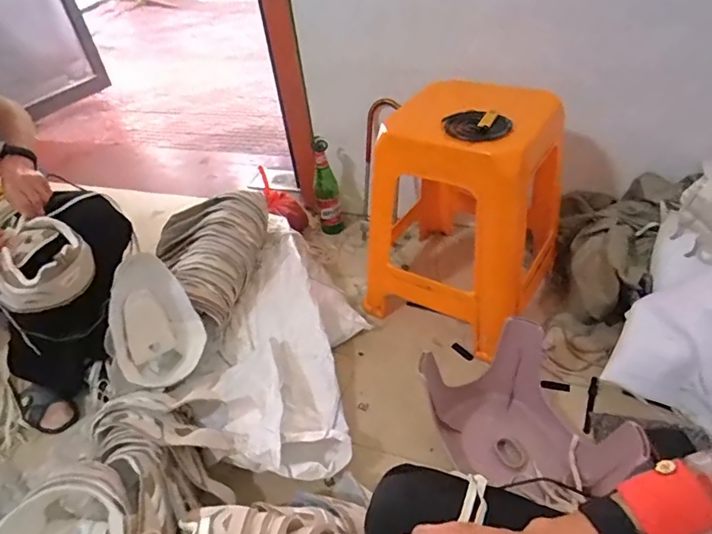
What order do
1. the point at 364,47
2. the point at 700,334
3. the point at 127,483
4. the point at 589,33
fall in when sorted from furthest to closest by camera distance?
the point at 364,47 → the point at 589,33 → the point at 700,334 → the point at 127,483

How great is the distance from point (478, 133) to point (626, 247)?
1.613 ft

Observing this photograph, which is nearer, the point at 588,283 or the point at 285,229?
the point at 588,283

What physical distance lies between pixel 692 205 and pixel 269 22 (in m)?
1.114

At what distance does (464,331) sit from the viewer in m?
1.125

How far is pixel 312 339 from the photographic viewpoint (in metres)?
1.048

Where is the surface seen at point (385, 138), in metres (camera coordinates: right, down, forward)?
(0.059, -0.251, 0.926)

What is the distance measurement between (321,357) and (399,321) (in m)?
0.249

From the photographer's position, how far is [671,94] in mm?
1391

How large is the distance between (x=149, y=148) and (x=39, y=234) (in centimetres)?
146.4

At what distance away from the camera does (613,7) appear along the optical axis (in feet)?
3.604

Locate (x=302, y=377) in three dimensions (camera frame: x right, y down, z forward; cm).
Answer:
(-11.6, 23.9, 102.8)

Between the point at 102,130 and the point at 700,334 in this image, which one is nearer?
the point at 700,334

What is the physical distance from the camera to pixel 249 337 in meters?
1.079

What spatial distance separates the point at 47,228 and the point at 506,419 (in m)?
0.940

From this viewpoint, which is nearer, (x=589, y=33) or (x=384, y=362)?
(x=384, y=362)

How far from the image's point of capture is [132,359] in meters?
0.965

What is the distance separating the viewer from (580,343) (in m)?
1.088

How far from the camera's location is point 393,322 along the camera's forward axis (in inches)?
46.33

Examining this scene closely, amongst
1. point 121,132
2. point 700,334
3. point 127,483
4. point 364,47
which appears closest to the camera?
point 127,483

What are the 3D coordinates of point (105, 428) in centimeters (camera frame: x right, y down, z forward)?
(-43.9, 28.3, 83.0)

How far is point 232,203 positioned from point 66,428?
2.046 ft

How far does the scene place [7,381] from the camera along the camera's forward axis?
1.035 metres
